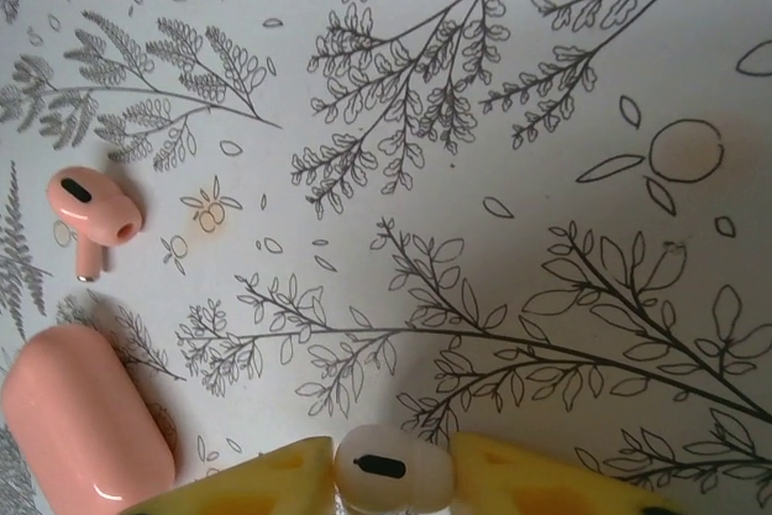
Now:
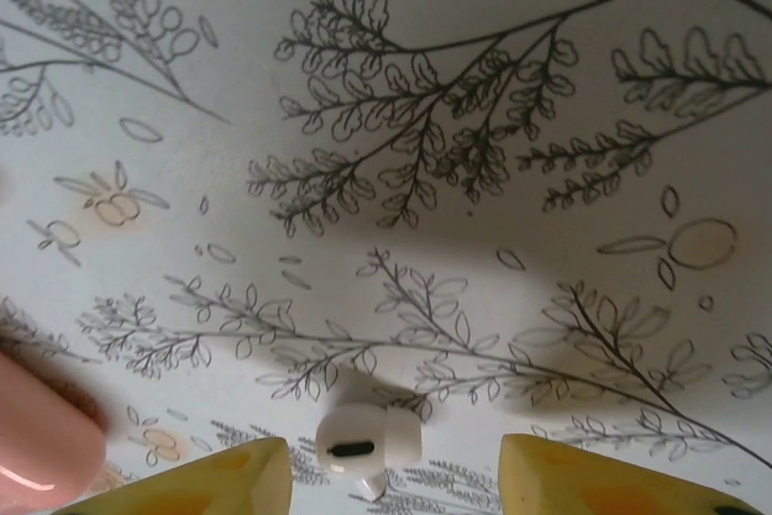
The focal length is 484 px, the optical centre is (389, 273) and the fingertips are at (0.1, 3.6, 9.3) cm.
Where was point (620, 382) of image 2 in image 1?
[665, 363]
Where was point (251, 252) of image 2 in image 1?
[293, 240]
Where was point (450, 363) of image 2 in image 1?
[465, 351]
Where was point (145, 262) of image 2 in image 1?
[223, 264]
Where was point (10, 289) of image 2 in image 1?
[141, 306]
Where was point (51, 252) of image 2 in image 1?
[169, 265]
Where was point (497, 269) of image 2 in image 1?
[487, 222]
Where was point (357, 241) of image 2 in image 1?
[368, 213]
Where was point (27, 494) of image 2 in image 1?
[103, 507]
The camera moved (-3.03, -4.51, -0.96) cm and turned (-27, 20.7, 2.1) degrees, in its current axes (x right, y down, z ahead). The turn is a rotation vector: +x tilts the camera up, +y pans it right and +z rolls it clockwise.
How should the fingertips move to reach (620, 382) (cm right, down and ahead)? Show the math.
In image 1: (665, 363)
Lens distortion: small
Without the rotation = (665, 363) rotated by (27, -20.7, -2.1) degrees = (466, 124)
Shift in y = 124 - 382 = -258 px
Pixels from centre = 124 - 273 = -149 px
Depth = (focal length · move down - pixels from centre · move ahead) / shift = (484 · (-4.51) - (-149) · (-0.96)) / (-258) = (-2182.84 - 143.04) / (-258) = -2325.88 / (-258) = 9.0 cm
Right of the camera = (x - centre x) · depth / focal length = (620 - 389) · 9.0 / 484 = 4.3 cm
Down from the camera = (y - centre y) · depth / focal length = (382 - 273) · 9.0 / 484 = 2.0 cm
Offset = (right, down, depth) - fingertips = (4.3, 2.0, 9.0) - (0.1, 3.6, 9.3) = (4.2, -1.6, -0.3) cm
Between the fingers? maybe
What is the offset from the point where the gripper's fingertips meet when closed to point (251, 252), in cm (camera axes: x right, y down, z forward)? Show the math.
In image 1: (293, 240)
Lens distortion: small
Without the rotation = (293, 240) rotated by (27, -20.7, -2.1) degrees = (38, -41)
Shift in y = -41 - 252 = -293 px
Pixels from centre = -41 - 273 = -314 px
Depth = (focal length · move down - pixels from centre · move ahead) / shift = (484 · (-4.51) - (-314) · (-0.96)) / (-293) = (-2182.84 - 301.44) / (-293) = -2484.28 / (-293) = 8.5 cm
Right of the camera = (x - centre x) · depth / focal length = (251 - 389) · 8.5 / 484 = -2.4 cm
Down from the camera = (y - centre y) · depth / focal length = (252 - 273) · 8.5 / 484 = -0.4 cm
Offset = (right, down, depth) - fingertips = (-2.4, -0.4, 8.5) - (0.1, 3.6, 9.3) = (-2.5, -4.0, -0.8) cm
Between the fingers? no
